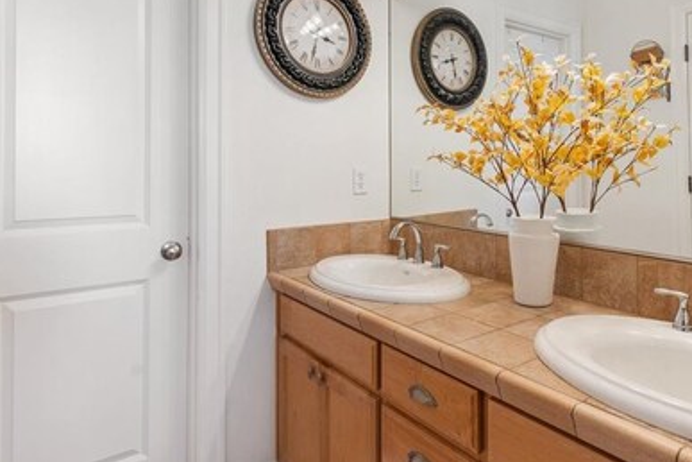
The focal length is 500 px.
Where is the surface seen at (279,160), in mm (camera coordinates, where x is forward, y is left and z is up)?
(1922, 237, 275)

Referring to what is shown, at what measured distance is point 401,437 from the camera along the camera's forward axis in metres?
1.31

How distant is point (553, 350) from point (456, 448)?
329 millimetres

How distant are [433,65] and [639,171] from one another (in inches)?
39.2

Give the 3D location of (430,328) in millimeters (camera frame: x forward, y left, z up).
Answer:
(1242, -215, -235)

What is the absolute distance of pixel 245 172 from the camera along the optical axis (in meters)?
1.85

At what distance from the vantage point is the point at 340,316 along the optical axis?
59.1 inches

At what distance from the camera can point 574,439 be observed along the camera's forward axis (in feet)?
2.81

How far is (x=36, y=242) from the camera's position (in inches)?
65.8

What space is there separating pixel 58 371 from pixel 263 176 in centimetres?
86

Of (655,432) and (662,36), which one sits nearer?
(655,432)

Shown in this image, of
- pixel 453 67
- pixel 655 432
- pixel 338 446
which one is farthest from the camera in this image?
pixel 453 67

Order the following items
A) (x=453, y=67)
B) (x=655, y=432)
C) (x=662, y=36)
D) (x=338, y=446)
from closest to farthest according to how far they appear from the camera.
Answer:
(x=655, y=432)
(x=662, y=36)
(x=338, y=446)
(x=453, y=67)

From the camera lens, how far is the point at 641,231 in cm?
125

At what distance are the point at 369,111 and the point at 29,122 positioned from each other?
45.3 inches

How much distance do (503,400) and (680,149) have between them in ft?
2.57

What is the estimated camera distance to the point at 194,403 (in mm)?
1914

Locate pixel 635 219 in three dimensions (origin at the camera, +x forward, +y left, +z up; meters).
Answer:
(1.26, -0.79, 0.03)

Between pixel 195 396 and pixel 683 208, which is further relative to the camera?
pixel 195 396

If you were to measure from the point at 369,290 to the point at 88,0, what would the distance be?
1.27 meters

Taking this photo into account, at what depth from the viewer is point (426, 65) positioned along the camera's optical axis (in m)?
1.97

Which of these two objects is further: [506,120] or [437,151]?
[437,151]

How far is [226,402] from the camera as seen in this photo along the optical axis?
76.4 inches
